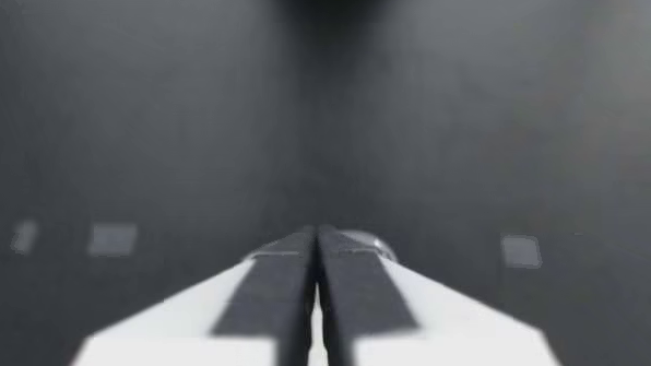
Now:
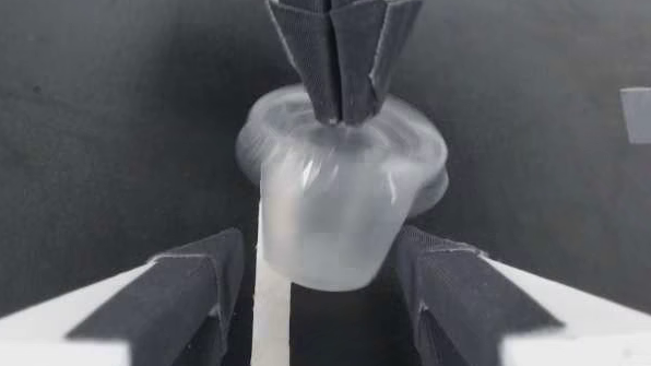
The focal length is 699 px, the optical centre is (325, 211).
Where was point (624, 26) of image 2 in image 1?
[503, 208]
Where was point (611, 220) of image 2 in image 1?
[494, 303]
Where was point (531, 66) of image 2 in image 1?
[453, 228]
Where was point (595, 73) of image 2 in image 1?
[487, 231]
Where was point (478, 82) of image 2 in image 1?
[425, 236]
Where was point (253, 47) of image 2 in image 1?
[308, 219]
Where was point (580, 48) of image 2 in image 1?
[479, 219]
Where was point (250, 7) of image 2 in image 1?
[306, 199]
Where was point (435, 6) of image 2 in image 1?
[402, 198]
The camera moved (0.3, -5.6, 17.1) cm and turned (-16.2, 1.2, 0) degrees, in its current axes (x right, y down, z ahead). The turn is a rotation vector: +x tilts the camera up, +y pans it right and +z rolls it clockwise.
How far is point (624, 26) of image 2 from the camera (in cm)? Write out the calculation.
In image 1: (503, 208)
Lens distortion: small
Corrected for the turn = (503, 208) rotated by (16.2, -1.2, 0) degrees = (495, 5)
Shift in x = 495 - 624 = -129 px
Pixels from centre = 495 - 325 = 170 px
Depth = (focal length * move right - pixels from centre * move ahead) / shift = (699 * 0.3 - 170 * 17.1) / (-129) = (209.7 - 2907) / (-129) = -2697.3 / (-129) = 20.9 cm
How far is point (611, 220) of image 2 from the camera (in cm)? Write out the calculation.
In image 1: (494, 303)
Lens distortion: small
Corrected for the turn = (494, 303) rotated by (16.2, -1.2, 0) degrees = (479, 104)
Shift in x = 479 - 611 = -132 px
Pixels from centre = 479 - 325 = 154 px
Depth = (focal length * move right - pixels from centre * move ahead) / shift = (699 * 0.3 - 154 * 17.1) / (-132) = (209.7 - 2633.4) / (-132) = -2423.7 / (-132) = 18.4 cm
